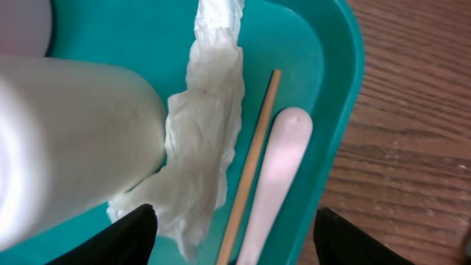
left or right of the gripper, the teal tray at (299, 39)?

right

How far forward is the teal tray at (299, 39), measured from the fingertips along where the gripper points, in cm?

7.0 cm

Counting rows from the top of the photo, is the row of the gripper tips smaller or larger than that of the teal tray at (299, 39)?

larger

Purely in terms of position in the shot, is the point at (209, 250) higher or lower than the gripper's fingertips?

lower

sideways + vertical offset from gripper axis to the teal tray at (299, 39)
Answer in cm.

right by 3.5 cm, up by 6.1 cm

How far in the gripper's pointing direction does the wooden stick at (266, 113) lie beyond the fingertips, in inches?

2.1 in

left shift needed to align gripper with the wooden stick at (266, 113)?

no

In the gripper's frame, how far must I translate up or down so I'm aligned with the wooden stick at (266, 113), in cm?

up by 2.3 cm

